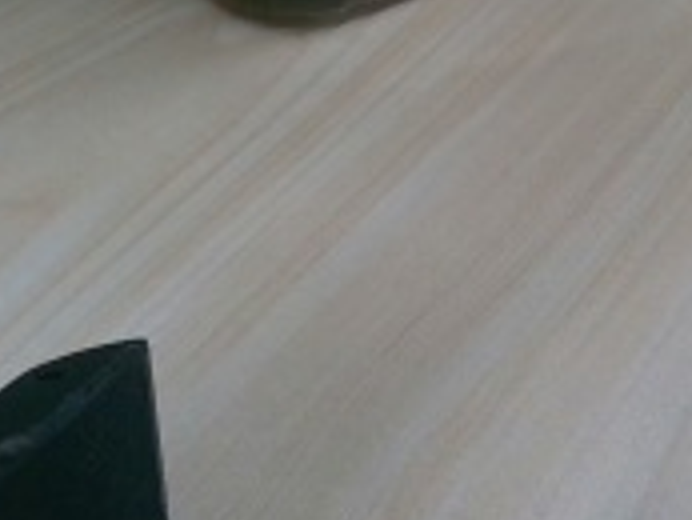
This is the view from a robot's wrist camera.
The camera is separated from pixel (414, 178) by 0.206 m.
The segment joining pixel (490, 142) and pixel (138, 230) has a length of 0.086 m.
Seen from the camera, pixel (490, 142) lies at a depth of 0.216 m.
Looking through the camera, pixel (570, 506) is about 0.157 m away.
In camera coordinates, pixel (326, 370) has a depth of 0.172 m.
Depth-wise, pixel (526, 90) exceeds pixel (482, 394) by 0.059 m.
